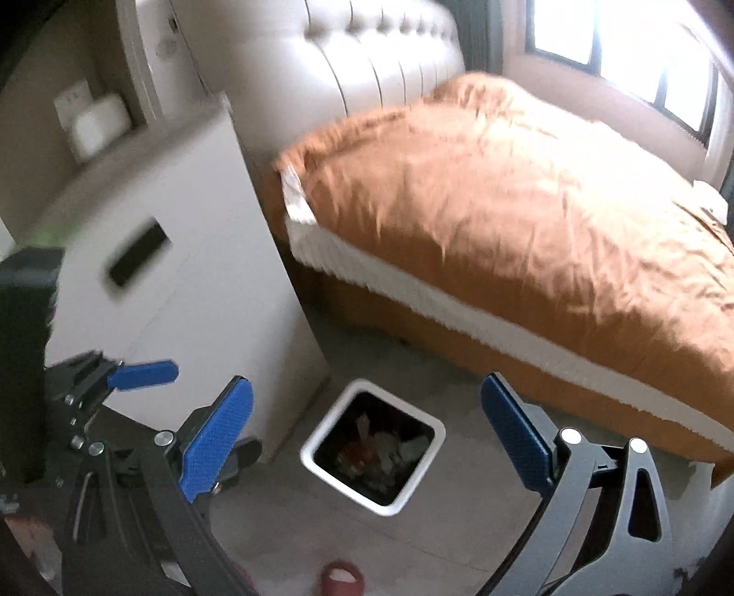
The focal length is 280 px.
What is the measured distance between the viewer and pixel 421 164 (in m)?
0.577

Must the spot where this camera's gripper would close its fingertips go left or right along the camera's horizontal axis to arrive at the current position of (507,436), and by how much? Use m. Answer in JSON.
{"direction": "right", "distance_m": 0.049}

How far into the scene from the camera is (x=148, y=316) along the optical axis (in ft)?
0.803

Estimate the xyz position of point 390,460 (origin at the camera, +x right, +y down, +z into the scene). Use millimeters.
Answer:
(60, 402, 629)

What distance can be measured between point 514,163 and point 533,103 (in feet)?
3.041

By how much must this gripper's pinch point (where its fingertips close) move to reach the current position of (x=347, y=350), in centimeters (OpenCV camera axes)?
(-6.5, 12.7, 77.8)

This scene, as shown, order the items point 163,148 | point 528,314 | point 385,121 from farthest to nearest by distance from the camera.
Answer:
1. point 385,121
2. point 528,314
3. point 163,148

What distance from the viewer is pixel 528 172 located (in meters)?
0.574

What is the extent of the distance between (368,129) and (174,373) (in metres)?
0.735

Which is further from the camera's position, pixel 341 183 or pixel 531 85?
pixel 531 85

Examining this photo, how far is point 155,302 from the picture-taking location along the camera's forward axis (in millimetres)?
250

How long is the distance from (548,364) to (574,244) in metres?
0.236

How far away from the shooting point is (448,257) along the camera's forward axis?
1.491 ft

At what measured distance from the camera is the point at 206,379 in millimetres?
362

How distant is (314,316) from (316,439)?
56.3 cm

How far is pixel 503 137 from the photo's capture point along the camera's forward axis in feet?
2.330

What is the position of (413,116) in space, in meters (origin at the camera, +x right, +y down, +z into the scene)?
(0.158, -0.627, 0.801)

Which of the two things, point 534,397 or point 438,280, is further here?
point 534,397

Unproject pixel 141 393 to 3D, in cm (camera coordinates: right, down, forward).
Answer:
(-28.0, 11.5, 25.3)

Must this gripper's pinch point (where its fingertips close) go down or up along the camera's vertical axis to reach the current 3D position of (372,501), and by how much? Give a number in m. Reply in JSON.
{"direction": "down", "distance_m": 0.312}

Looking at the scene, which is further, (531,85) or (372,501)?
(531,85)

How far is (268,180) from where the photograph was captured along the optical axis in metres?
0.482

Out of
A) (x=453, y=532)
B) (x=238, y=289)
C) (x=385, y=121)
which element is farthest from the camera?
(x=385, y=121)

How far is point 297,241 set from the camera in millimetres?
549

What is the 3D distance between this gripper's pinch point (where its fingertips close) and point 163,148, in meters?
0.271

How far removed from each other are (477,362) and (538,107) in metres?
1.362

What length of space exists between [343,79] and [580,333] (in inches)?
31.24
